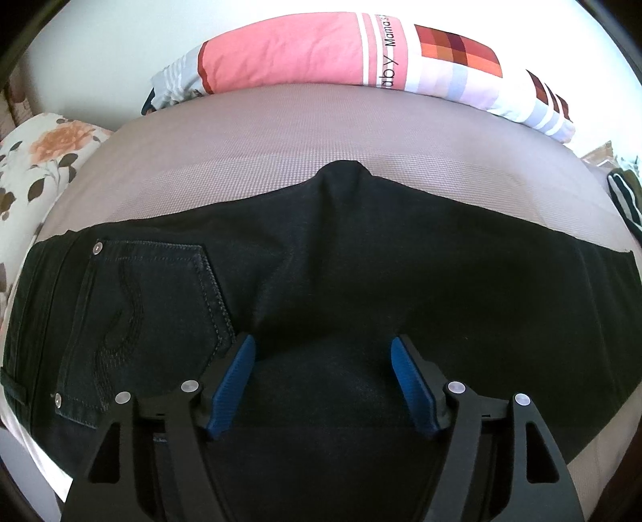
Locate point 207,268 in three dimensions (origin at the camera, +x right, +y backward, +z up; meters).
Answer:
(-0.063, -0.126, 0.002)

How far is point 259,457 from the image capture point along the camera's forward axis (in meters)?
0.090

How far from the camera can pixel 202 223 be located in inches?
5.94

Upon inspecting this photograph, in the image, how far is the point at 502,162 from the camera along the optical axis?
0.765 feet

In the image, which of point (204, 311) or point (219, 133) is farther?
point (219, 133)

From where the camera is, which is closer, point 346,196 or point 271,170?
point 346,196

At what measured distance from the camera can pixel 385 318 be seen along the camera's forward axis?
127 mm

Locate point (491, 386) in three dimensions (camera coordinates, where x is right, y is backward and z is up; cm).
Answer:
(9.7, -10.6, -6.6)

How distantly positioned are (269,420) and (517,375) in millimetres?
147

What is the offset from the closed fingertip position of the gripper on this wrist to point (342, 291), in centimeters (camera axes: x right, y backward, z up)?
(1.1, -0.3, 2.4)

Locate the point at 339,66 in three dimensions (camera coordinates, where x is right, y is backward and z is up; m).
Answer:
(0.028, -0.301, 0.338)

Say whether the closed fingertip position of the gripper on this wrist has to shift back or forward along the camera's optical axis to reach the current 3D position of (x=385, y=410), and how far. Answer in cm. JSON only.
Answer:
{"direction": "back", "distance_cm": 2.6}

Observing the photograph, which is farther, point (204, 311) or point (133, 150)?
point (133, 150)

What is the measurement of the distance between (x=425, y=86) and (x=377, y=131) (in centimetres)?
21.3

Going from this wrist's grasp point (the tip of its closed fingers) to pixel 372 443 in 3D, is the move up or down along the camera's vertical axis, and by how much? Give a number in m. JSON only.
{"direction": "down", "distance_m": 0.049}

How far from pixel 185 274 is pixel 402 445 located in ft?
0.484

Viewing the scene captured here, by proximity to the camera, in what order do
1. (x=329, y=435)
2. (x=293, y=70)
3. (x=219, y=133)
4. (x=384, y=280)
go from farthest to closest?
1. (x=293, y=70)
2. (x=219, y=133)
3. (x=384, y=280)
4. (x=329, y=435)

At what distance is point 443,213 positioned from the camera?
0.160 m

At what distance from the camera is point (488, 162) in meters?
0.227

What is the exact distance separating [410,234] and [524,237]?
114 millimetres

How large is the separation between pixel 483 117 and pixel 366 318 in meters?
0.451

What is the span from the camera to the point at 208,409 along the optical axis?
0.204 ft

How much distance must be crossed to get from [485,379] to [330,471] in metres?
0.097

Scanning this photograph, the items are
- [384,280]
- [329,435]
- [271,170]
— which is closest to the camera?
[329,435]

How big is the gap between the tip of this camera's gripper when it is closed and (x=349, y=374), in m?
0.027

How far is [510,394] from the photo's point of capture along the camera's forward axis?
0.336 ft

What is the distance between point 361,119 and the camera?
0.261 m
